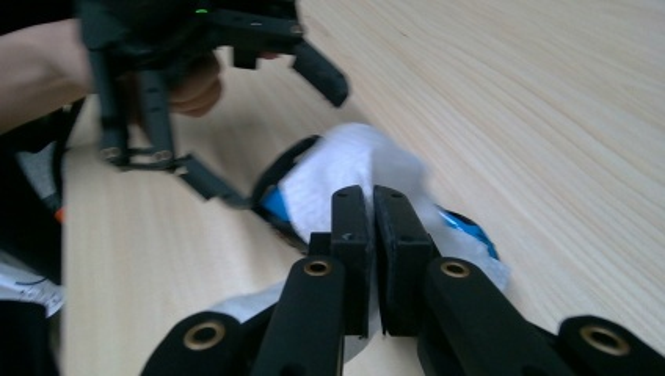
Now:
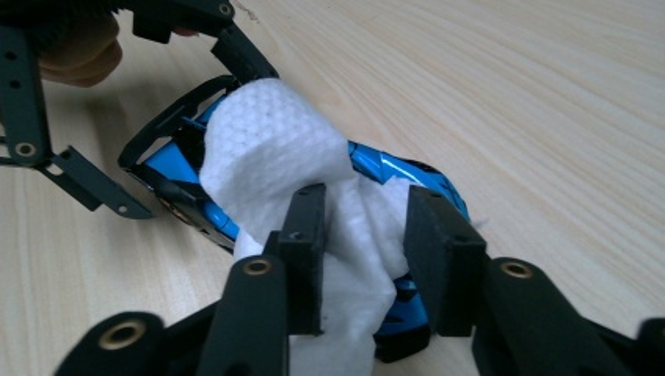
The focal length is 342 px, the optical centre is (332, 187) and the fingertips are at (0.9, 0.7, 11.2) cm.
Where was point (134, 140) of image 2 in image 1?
[256, 183]
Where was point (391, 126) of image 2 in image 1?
[433, 168]
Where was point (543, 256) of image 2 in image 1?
[541, 281]
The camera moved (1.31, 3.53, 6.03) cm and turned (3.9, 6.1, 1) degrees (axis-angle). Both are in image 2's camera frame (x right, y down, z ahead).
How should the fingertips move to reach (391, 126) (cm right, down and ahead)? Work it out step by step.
Same point in image 1: (433, 168)
Lens distortion: small
Without the rotation = (433, 168) rotated by (-3.9, -6.1, -1) degrees = (394, 190)
Shift in y = 190 - 126 = 64 px
Pixels from centre = 190 - 187 = 3 px
Depth = (focal length * move down - pixels from centre * move ahead) / shift = (342 * 3.53 - 3 * 6.03) / 64 = (1207.26 - 18.09) / 64 = 1189.17 / 64 = 18.6 cm
Right of the camera = (x - centre x) * depth / focal length = (391 - 332) * 18.6 / 342 = 3.2 cm
Down from the camera = (y - centre y) * depth / focal length = (126 - 187) * 18.6 / 342 = -3.3 cm
Offset = (right, down, depth) - fingertips = (3.2, -3.3, 18.6) - (0.9, 0.7, 11.2) = (2.3, -4.0, 7.4) cm
Between the fingers? no
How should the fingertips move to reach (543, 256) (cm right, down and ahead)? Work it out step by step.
Same point in image 1: (541, 281)
Lens distortion: small
Without the rotation = (541, 281) rotated by (-3.9, -6.1, -1) degrees = (499, 297)
Shift in x = 499 - 543 = -44 px
Pixels from centre = 499 - 332 = 167 px
Depth = (focal length * move right - pixels from centre * move ahead) / shift = (342 * 1.31 - 167 * 6.03) / (-44) = (448.02 - 1007.01) / (-44) = -558.99 / (-44) = 12.7 cm
Right of the camera = (x - centre x) * depth / focal length = (543 - 332) * 12.7 / 342 = 7.8 cm
Down from the camera = (y - centre y) * depth / focal length = (256 - 187) * 12.7 / 342 = 2.6 cm
Offset = (right, down, depth) - fingertips = (7.8, 2.6, 12.7) - (0.9, 0.7, 11.2) = (6.9, 1.9, 1.5) cm
Between the fingers? no
